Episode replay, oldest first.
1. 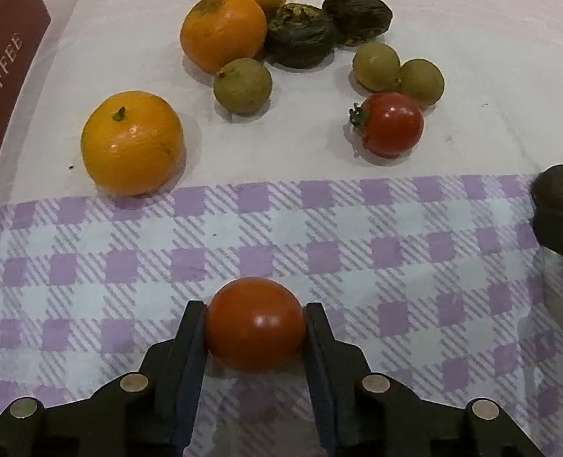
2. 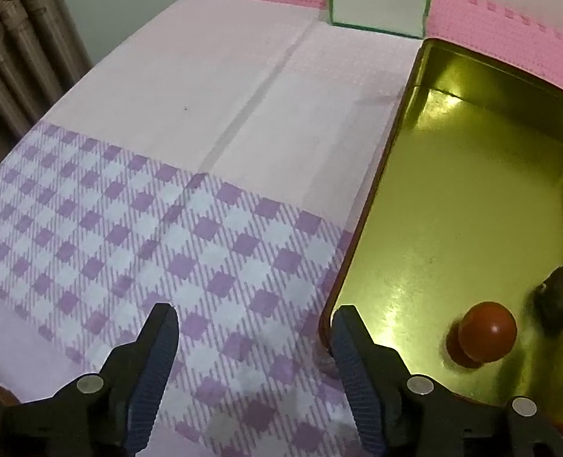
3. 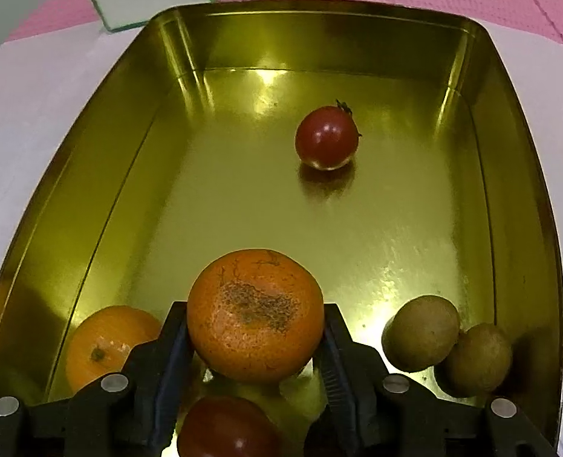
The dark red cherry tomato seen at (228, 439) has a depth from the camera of 96 mm.
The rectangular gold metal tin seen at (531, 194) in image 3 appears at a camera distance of 107 mm.
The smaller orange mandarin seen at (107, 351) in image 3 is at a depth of 104 mm.
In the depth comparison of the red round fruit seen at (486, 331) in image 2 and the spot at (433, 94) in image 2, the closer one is the red round fruit seen at (486, 331) in image 2.
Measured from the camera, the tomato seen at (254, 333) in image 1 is 102 mm away.
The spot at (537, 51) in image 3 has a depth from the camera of 209 mm.
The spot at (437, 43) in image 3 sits 166 mm from the camera.
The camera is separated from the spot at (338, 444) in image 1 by 65 mm.
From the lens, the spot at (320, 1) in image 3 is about 164 mm away.
